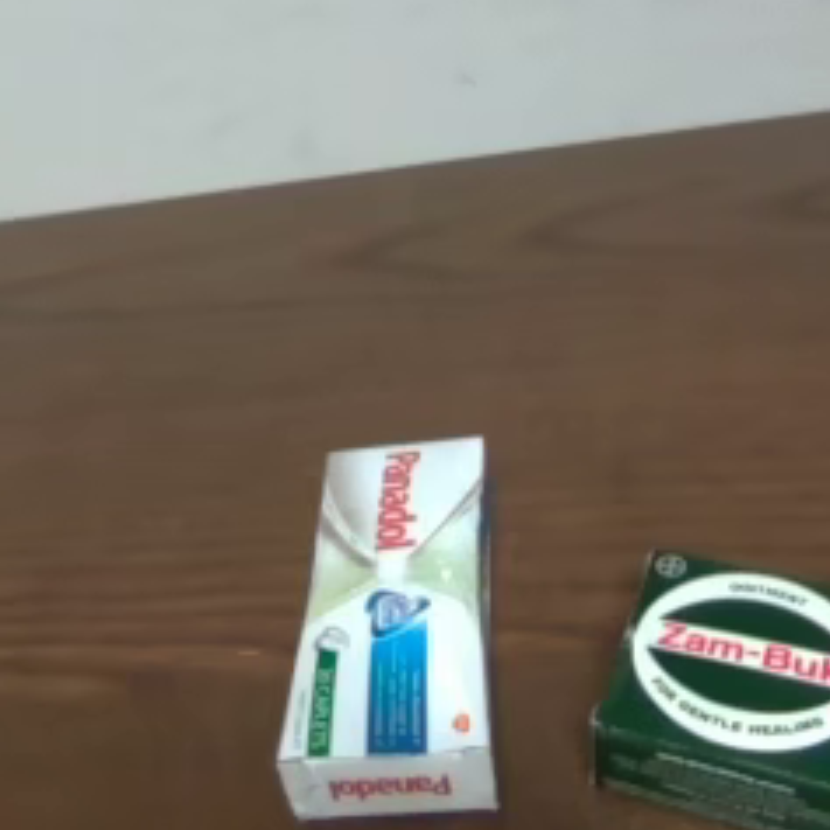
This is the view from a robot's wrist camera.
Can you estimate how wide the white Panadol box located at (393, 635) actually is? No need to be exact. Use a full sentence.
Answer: To grasp the white Panadol box located at (393, 635), the gripper must open about 5 centimeters.
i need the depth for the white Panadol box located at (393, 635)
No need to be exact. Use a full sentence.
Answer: From the lens, the white Panadol box located at (393, 635) is about 29 centimeters away.
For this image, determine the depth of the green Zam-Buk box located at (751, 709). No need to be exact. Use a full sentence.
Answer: The distance between the camera and the green Zam-Buk box located at (751, 709) comes out to 26 centimeters.
